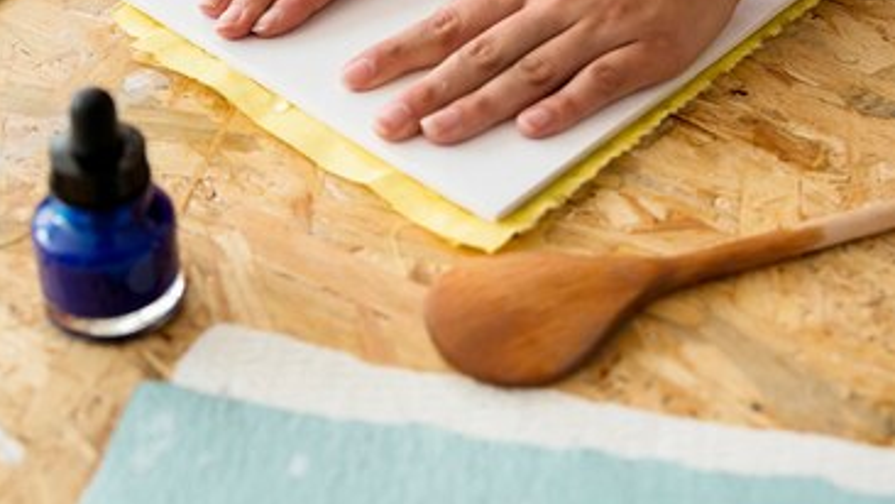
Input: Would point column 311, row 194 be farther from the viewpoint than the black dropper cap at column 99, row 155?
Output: Yes
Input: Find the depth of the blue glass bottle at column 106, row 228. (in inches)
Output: Estimated at 21.9 in.
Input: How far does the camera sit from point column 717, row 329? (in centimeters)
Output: Roughly 59.4 cm.
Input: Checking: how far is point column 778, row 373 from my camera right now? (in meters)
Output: I'd estimate 0.580 m.
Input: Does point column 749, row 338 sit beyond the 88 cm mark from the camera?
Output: No
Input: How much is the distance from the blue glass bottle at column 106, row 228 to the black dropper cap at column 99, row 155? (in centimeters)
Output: About 3.0 cm.
